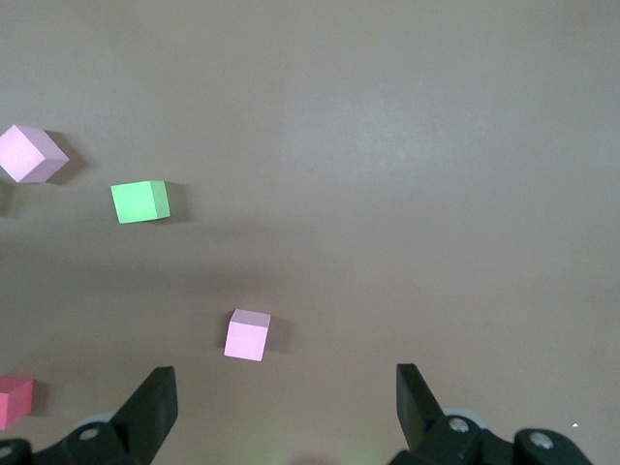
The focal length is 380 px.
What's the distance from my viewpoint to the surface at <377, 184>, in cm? Roughly 62.4cm from the viewpoint.
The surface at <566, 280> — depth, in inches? 25.7in from the camera.
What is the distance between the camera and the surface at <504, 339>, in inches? It's 26.4in away.
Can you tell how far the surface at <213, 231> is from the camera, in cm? 63.6cm or so.
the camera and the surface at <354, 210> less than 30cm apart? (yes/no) no
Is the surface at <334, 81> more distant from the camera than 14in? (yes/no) yes
